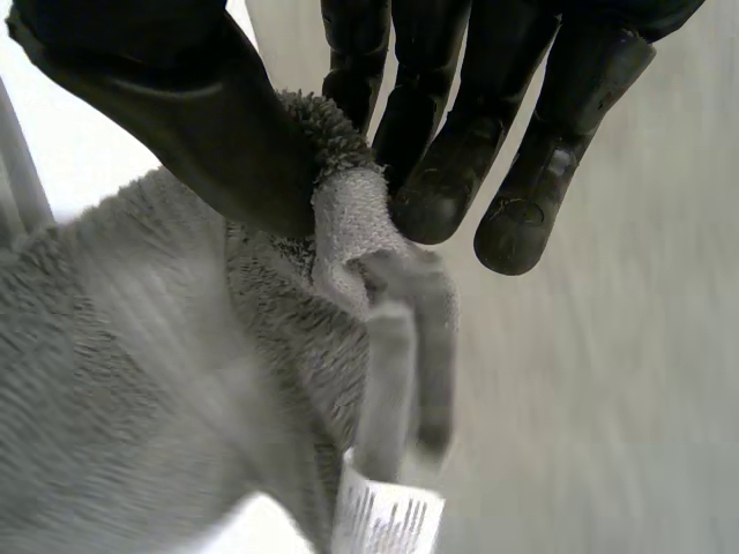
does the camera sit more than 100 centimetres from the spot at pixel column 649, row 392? nope
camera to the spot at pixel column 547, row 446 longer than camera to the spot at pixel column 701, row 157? yep
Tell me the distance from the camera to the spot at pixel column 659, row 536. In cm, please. 54.1 centimetres
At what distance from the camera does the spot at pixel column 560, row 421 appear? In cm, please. 56.4 centimetres
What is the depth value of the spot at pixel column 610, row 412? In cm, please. 54.5 centimetres
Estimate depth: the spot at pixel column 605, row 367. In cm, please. 54.3 centimetres
